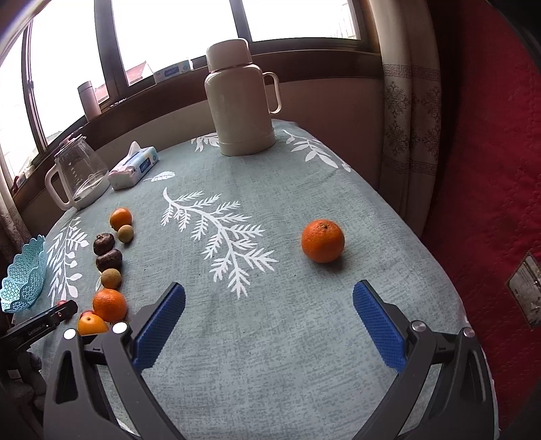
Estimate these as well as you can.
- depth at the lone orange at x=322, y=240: 169 mm.
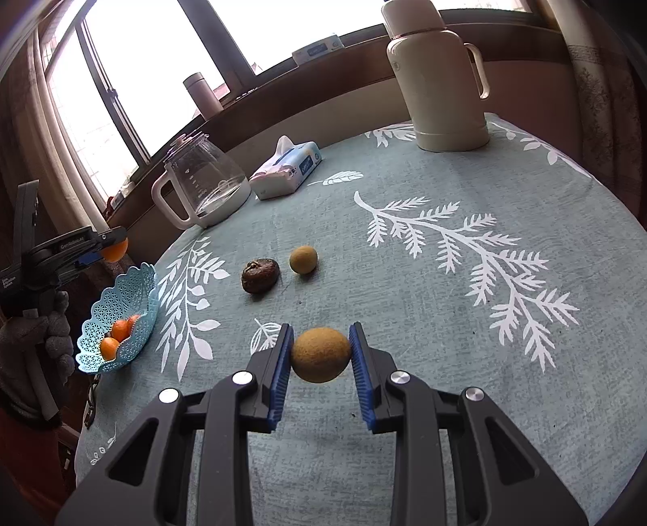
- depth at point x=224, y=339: 223 mm.
